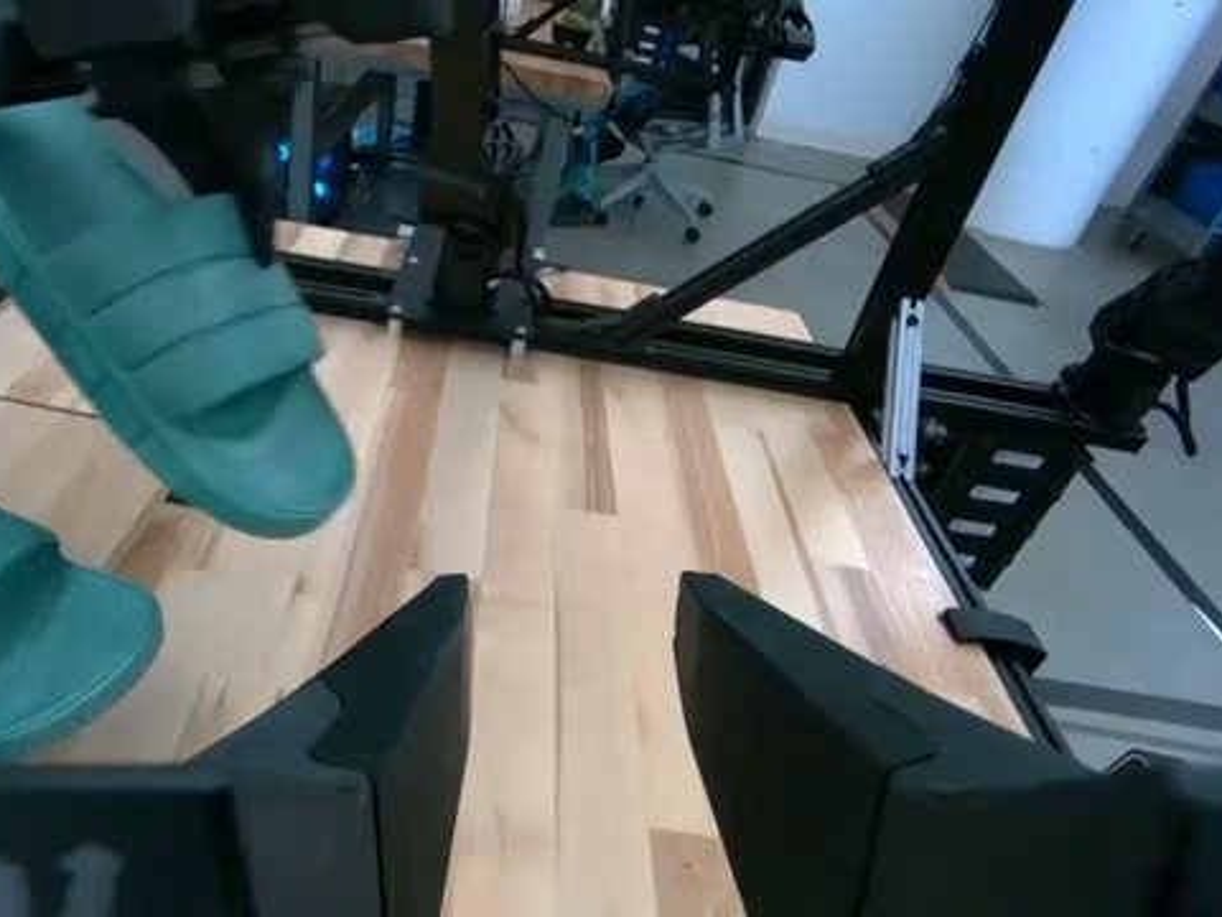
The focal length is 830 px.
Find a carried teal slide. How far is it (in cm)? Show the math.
Pixel: (179, 332)
Edges: (31, 321), (188, 200)
Size in pixels = sqrt((188 - 31)**2 + (321 - 200)**2) = 198 px
True size ~ 7.0 cm
Distance from the camera = focal length * true size / size in pixels = 830 * 7.0 / 198 = 29.3 cm
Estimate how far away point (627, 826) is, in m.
0.380
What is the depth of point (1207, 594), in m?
2.152
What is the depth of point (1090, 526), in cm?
232.3
